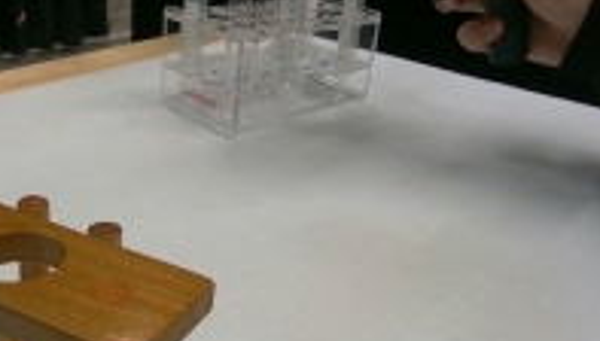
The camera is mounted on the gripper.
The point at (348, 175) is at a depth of 42 centimetres.
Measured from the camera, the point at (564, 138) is 53 centimetres away.
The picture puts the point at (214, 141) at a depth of 45 centimetres.
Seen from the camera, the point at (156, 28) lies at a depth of 167 centimetres.
